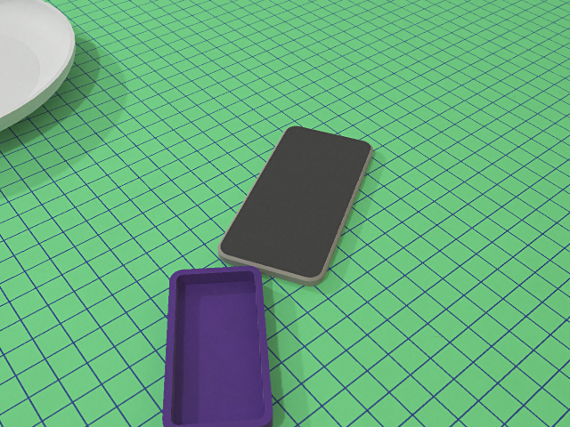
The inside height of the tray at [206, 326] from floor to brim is 0.4 inches.
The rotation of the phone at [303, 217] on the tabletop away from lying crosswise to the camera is 71°.
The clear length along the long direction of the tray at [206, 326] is 4.0 inches.
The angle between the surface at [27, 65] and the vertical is 90°.
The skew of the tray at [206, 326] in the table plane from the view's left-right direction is 85°.
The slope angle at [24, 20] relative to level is 30°.
